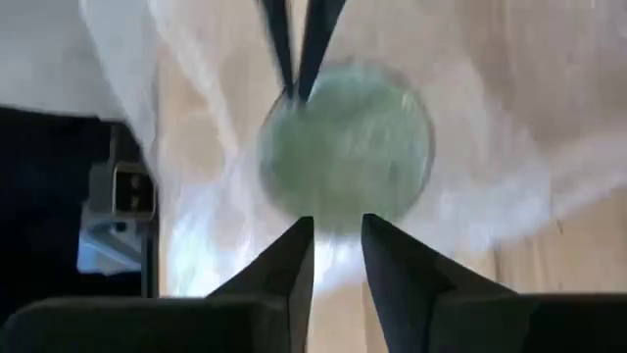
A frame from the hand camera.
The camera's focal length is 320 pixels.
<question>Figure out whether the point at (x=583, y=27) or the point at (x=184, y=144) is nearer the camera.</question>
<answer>Depth-wise, of the point at (x=184, y=144) and the point at (x=583, y=27), the nearer is the point at (x=583, y=27).</answer>
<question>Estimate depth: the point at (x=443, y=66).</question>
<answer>From where the picture was taken, the point at (x=443, y=66) is about 0.249 m away.</answer>
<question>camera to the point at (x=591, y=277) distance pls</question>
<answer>The point at (x=591, y=277) lies at roughly 0.214 m from the camera.</answer>
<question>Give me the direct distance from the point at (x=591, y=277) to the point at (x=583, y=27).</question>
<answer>Taking depth into account, the point at (x=591, y=277) and the point at (x=583, y=27) are 0.177 m apart.</answer>
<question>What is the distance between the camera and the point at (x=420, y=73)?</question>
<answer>Measured from the camera, the point at (x=420, y=73) is 0.253 m away.</answer>
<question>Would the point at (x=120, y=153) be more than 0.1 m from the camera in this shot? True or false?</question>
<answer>true</answer>
